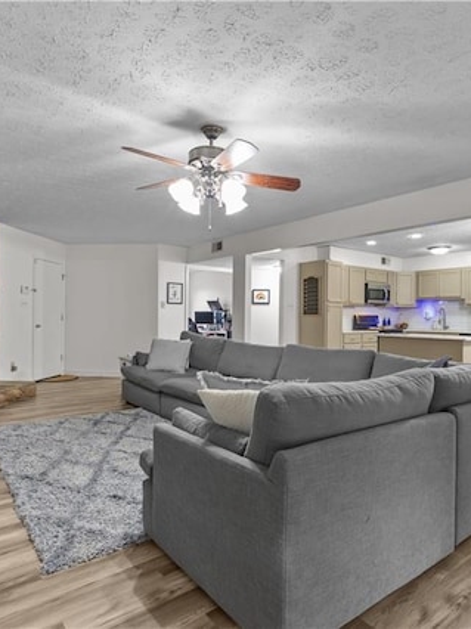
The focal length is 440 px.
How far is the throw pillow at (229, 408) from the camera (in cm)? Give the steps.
Edges: (197, 394), (258, 394)
True span ≈ 25.5 cm
Apparent span = 258 - 197 = 61 px
Depth = focal length × true span / apparent span = 440 × 25.5 / 61 = 183.9 cm
